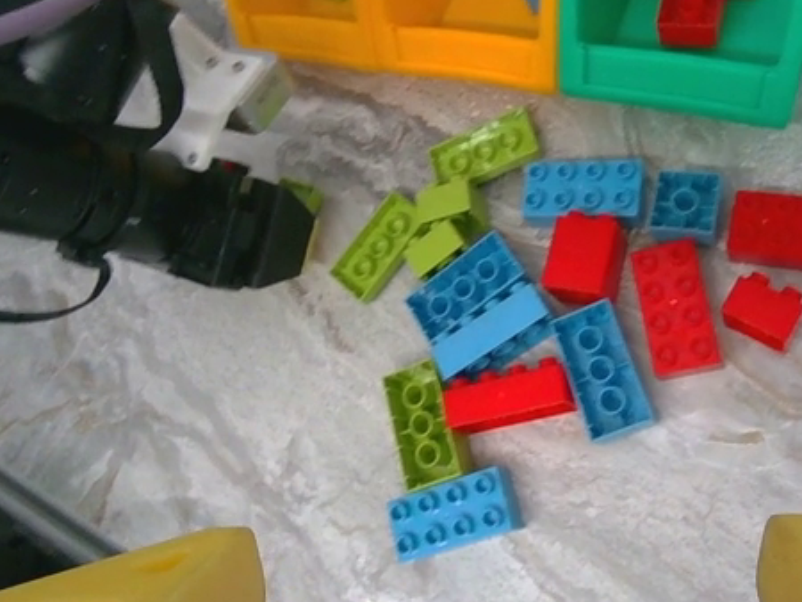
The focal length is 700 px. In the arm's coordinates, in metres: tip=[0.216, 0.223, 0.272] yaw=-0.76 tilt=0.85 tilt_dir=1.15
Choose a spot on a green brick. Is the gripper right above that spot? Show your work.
Green brick: at (482, 155)
Where the gripper would land: (708, 542)
Gap right in the image ≈ -0.103 m
Gap up in the image ≈ 0.217 m
Image right, in the arm's axes = (cos(yaw), sin(yaw)) = (cos(-0.76), sin(-0.76)) = (0.725, -0.689)
Image up, in the arm's axes = (-sin(yaw), cos(yaw)) = (0.689, 0.725)
Move = gap right × image right + gap up × image up = -0.103 × (0.725, -0.689) + 0.217 × (0.689, 0.725) = (0.075, 0.228) m
Target = tip + move = (0.216, 0.223) + (0.075, 0.228) = (0.291, 0.451) m
Distance to move = √(0.075² + 0.228²) = 0.240 m
Lined up (within 0.02 m)? 0.240 ≥ 0.02, so no
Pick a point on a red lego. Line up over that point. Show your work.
Red lego: at (667, 268)
Where the gripper would land: (708, 542)
Gap right in the image ≈ -0.003 m
Gap up in the image ≈ 0.127 m
Image right, in the arm's axes = (cos(yaw), sin(yaw)) = (cos(-0.76), sin(-0.76)) = (0.725, -0.689)
Image up, in the arm's axes = (-sin(yaw), cos(yaw)) = (0.689, 0.725)
Move = gap right × image right + gap up × image up = -0.003 × (0.725, -0.689) + 0.127 × (0.689, 0.725) = (0.085, 0.094) m
Target = tip + move = (0.216, 0.223) + (0.085, 0.094) = (0.301, 0.317) m
Distance to move = √(0.085² + 0.094²) = 0.127 m
Lined up already (within 0.02 m)? 0.127 ≥ 0.02, so no
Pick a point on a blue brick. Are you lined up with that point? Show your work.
Blue brick: at (453, 513)
Where the gripper would land: (708, 542)
Gap right in the image ≈ -0.120 m
Gap up in the image ≈ 0.016 m
Image right, in the arm's axes = (cos(yaw), sin(yaw)) = (cos(-0.76), sin(-0.76)) = (0.725, -0.689)
Image up, in the arm's axes = (-sin(yaw), cos(yaw)) = (0.689, 0.725)
Move = gap right × image right + gap up × image up = -0.120 × (0.725, -0.689) + 0.016 × (0.689, 0.725) = (-0.076, 0.094) m
Target = tip + move = (0.216, 0.223) + (-0.076, 0.094) = (0.140, 0.317) m
Distance to move = √((-0.076)² + 0.094²) = 0.121 m
Lined up (within 0.02 m)? 0.121 ≥ 0.02, so no
